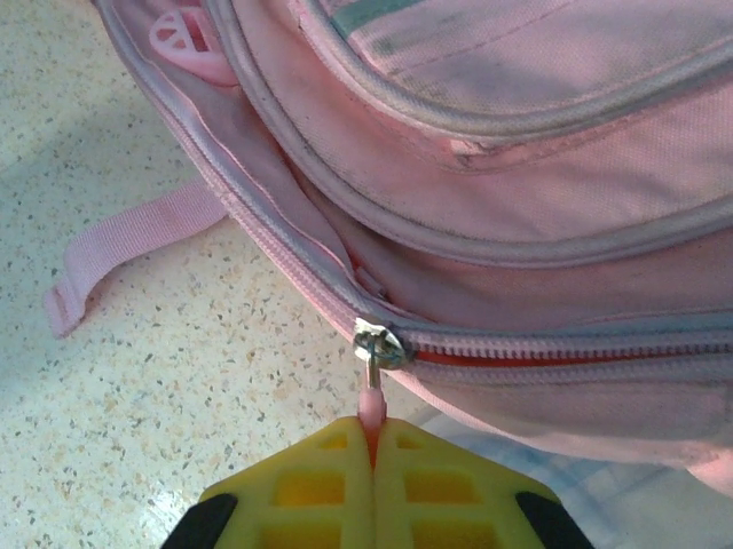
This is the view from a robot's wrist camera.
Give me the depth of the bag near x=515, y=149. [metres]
0.109 metres
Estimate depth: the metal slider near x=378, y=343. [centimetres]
9.9 centimetres
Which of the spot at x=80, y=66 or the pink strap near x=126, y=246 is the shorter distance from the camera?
the pink strap near x=126, y=246
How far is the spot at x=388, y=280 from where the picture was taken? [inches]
4.6 inches
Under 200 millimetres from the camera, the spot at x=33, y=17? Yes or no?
no
